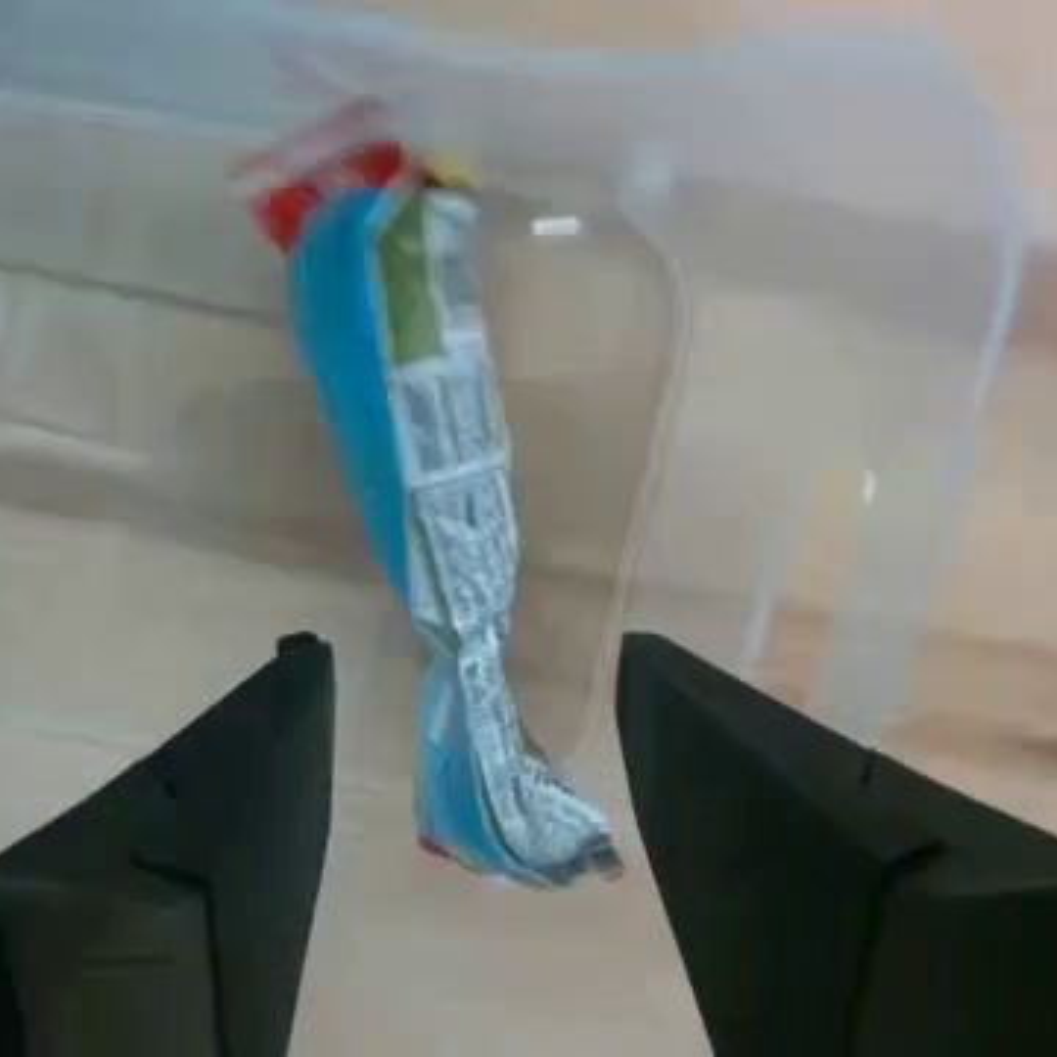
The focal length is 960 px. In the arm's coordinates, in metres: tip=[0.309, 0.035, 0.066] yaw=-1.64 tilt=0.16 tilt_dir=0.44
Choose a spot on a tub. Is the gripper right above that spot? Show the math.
Tub: pixel (855, 556)
Spot straight below the gripper: (496, 592)
Error right in the image ≈ 0.071 m
Error up in the image ≈ -0.004 m
Image right, in the arm's axes = (cos(yaw), sin(yaw)) = (cos(-1.64), sin(-1.64)) = (-0.069, -0.998)
Image up, in the arm's axes = (-sin(yaw), cos(yaw)) = (0.998, -0.069)
Move = error right × image right + error up × image up = 0.071 × (-0.069, -0.998) + (-0.004) × (0.998, -0.069) = (-0.009, -0.071) m
New position = tip + move = (0.309, 0.035) + (-0.009, -0.071) = (0.300, -0.036) m
Length of the move = √((-0.009)² + (-0.071)²) = 0.072 m
Lined up (within 0.02 m)? 0.072 ≥ 0.02, so no
